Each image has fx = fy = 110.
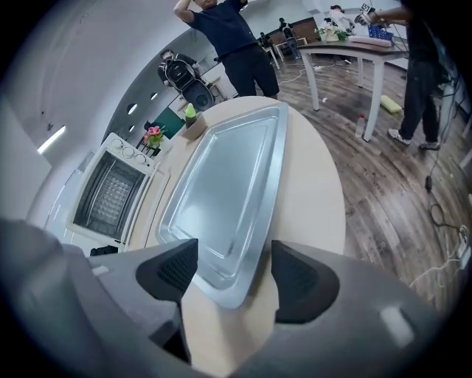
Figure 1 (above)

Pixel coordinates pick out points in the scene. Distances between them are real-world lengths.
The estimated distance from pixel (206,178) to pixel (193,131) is eight inches.
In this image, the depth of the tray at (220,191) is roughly seven inches.
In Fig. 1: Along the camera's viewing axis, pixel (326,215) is four inches out.
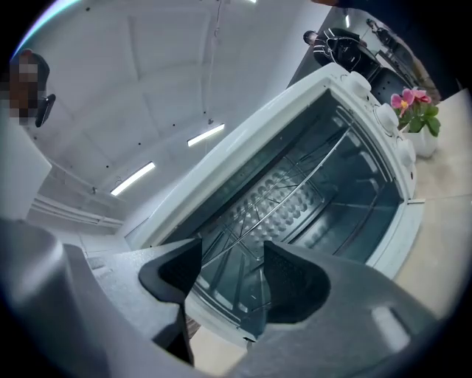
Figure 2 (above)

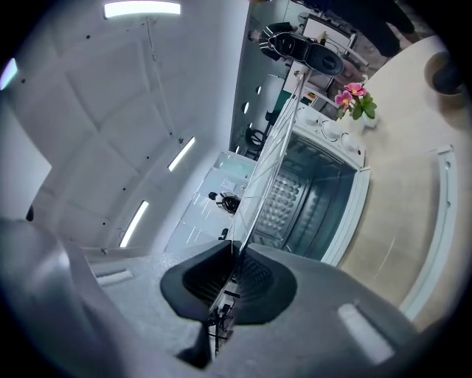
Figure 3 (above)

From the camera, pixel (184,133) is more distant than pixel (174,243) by twenty-one inches.
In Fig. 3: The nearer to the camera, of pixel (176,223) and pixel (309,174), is pixel (309,174).
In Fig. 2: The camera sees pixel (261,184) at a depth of thirteen inches.
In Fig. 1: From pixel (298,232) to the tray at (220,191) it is five inches.
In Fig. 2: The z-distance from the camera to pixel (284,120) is four inches.
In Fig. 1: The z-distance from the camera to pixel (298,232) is four inches.
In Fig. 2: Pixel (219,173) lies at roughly four inches from the camera.
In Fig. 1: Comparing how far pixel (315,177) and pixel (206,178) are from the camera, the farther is pixel (206,178).
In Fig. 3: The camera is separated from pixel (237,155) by one hundred eighty-seven inches.
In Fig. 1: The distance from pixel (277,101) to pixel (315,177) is eight inches.
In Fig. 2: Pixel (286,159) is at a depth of thirteen inches.
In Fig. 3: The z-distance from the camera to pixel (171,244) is one hundred twenty-two inches.
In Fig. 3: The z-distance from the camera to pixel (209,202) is one hundred fifty inches.
